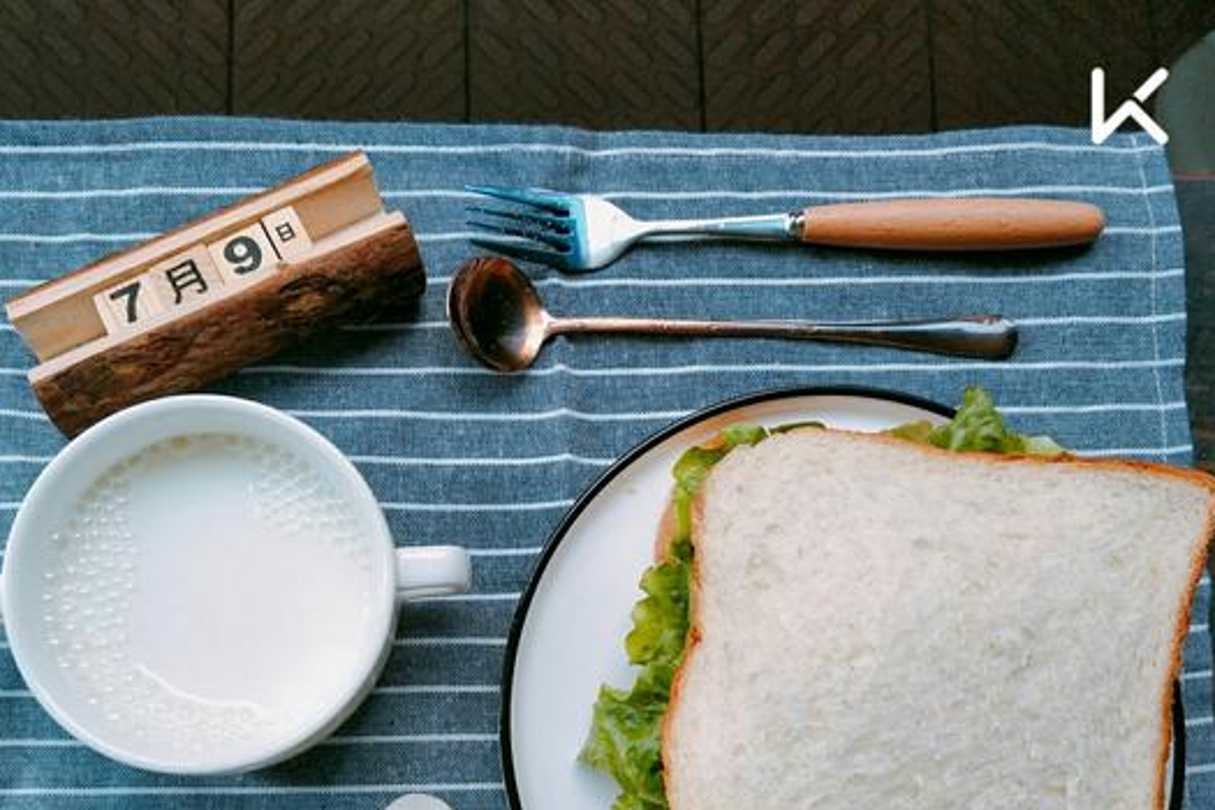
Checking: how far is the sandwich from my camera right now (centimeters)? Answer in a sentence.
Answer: The sandwich lies at roughly 56.8 cm from the camera.
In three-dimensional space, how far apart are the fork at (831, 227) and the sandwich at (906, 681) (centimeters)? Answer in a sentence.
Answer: From the fork at (831, 227) to the sandwich at (906, 681) it is 16.0 cm.
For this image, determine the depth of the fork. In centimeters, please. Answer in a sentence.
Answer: The range from the camera to the fork is 64.5 cm.
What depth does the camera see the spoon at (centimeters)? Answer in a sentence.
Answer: The distance from the camera to the spoon is 64.5 cm.
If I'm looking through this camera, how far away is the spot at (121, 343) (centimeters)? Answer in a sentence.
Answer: In this image, the depth of the spot at (121, 343) is roughly 61.2 cm.
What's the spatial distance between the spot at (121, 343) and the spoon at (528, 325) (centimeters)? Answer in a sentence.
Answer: The spoon at (528, 325) lies at a distance from the spot at (121, 343) of about 12.8 cm.
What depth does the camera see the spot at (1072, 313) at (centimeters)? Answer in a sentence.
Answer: Seen from the camera, the spot at (1072, 313) lies at a depth of 65.4 cm.
